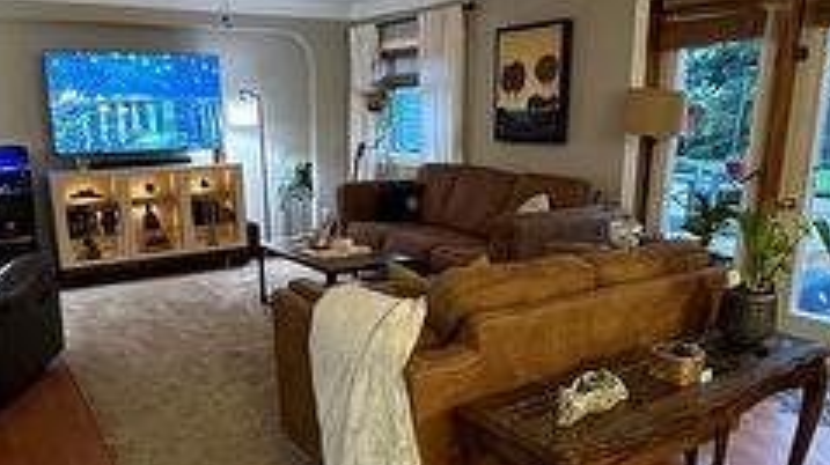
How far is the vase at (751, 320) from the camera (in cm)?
223.8
